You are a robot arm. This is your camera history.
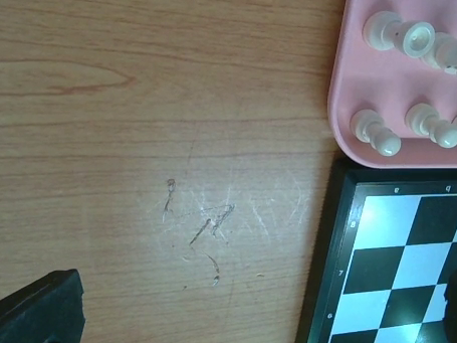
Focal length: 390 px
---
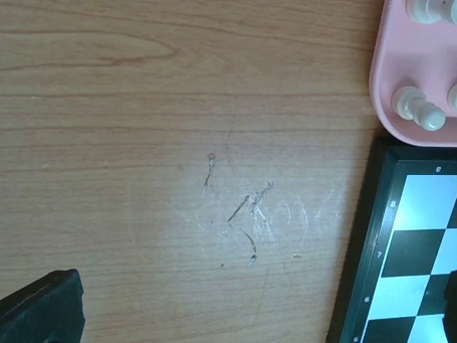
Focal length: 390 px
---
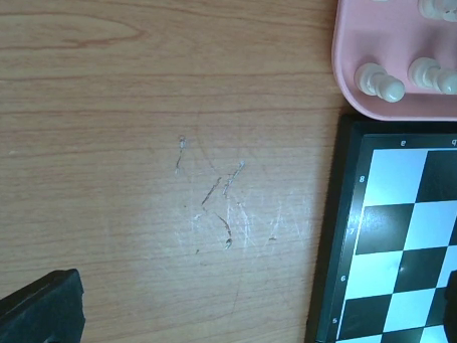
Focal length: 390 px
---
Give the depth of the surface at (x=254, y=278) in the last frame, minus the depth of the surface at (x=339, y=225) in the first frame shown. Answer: 35 mm.
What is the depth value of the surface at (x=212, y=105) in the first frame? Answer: ~174 mm.
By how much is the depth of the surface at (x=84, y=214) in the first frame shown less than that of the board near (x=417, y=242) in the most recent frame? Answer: 37 mm.
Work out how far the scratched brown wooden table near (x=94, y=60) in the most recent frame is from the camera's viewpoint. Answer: ~171 mm.
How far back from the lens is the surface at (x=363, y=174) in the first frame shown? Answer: ~187 mm.
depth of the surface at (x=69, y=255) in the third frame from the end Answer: ~197 mm.
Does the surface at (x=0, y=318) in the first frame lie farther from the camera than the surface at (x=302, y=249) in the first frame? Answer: No.
